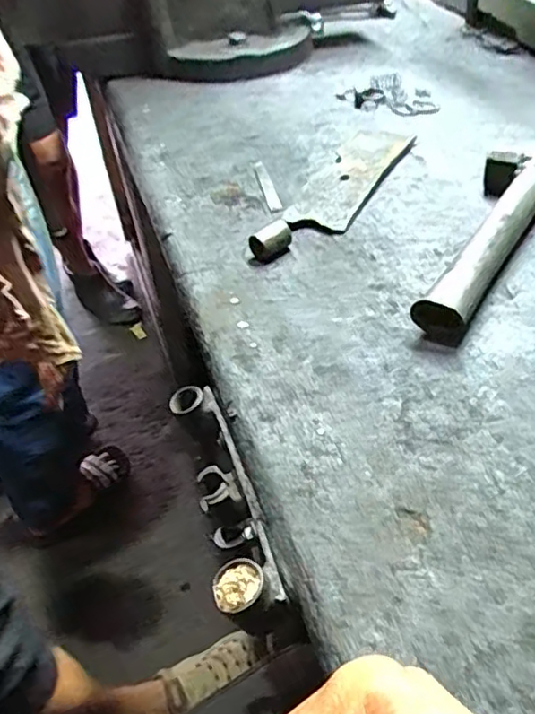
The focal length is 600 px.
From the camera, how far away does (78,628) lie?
1207 millimetres

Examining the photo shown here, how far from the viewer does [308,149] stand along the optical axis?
0.738 metres

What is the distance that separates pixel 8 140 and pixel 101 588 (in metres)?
0.960

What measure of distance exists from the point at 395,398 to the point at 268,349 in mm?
107

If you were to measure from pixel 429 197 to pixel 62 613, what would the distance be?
1.101 metres

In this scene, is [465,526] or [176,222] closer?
[465,526]

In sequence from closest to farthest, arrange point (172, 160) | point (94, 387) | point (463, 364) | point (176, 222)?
point (463, 364) → point (176, 222) → point (172, 160) → point (94, 387)

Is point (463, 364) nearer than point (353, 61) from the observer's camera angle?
Yes

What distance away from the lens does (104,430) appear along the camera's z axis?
162.4cm

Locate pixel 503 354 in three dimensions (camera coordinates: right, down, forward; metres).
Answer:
(0.170, -0.001, 0.421)

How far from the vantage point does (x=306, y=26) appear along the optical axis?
95.7cm

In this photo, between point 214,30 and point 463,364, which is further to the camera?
point 214,30

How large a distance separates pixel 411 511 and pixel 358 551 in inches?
1.65

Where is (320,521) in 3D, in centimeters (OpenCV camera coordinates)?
(3.0, 9.3, 32.6)

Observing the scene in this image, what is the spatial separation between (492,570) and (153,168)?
598mm

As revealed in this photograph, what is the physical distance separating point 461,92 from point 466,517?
693mm

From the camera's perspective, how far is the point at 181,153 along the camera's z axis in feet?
2.516

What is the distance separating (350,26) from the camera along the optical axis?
110.8 cm

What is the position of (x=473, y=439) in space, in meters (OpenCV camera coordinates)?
(0.131, 0.052, 0.364)

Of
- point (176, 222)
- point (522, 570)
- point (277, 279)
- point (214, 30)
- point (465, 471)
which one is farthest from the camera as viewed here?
point (214, 30)

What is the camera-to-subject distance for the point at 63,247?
1886mm

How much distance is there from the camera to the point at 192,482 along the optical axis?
1.529 meters

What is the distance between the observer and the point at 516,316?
454 mm
